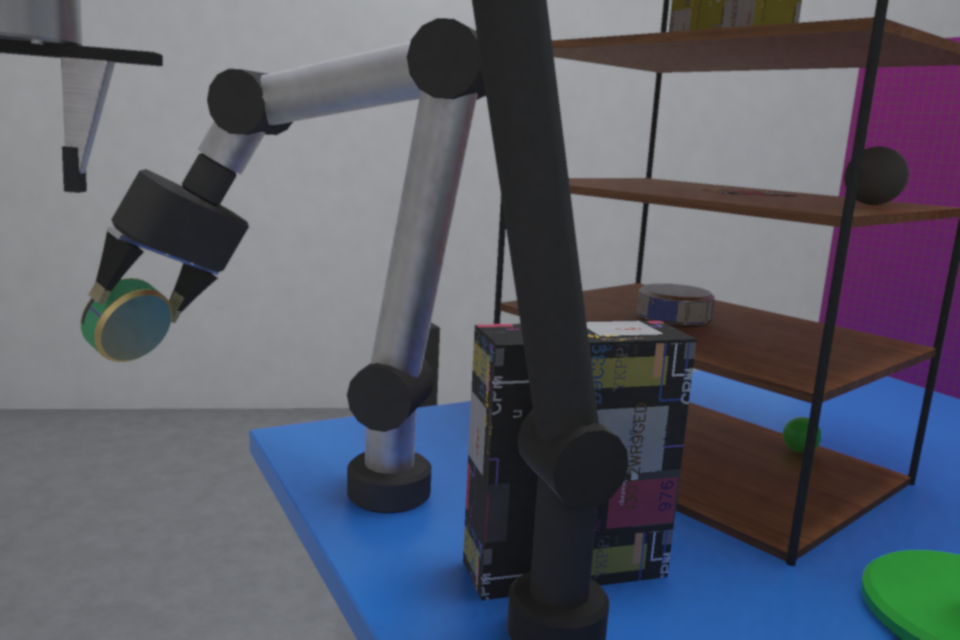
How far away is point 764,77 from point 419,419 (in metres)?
3.12

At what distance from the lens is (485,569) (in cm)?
59.9

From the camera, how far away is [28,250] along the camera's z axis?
10.550 ft

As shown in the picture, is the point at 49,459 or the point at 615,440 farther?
the point at 49,459

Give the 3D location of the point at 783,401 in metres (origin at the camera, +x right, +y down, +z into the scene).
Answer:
(0.442, 0.119, 1.120)

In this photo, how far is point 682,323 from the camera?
0.85 metres

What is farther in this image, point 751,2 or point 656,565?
point 751,2

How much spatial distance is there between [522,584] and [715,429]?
1.593ft

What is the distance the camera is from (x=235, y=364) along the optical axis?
3459 millimetres

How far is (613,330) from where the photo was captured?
61.3 centimetres

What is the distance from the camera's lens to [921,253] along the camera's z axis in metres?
1.21

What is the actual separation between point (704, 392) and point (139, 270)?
282.5cm

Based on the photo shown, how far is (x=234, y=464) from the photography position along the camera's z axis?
9.637ft

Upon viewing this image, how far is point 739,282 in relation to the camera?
3718mm

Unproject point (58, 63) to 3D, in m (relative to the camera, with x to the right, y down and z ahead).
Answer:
(-1.679, -1.021, 3.063)

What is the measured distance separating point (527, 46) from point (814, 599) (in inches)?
19.59

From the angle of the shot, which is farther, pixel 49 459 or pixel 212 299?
pixel 212 299

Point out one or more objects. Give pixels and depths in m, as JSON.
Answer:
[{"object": "ball", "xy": [880, 175], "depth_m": 0.729}]
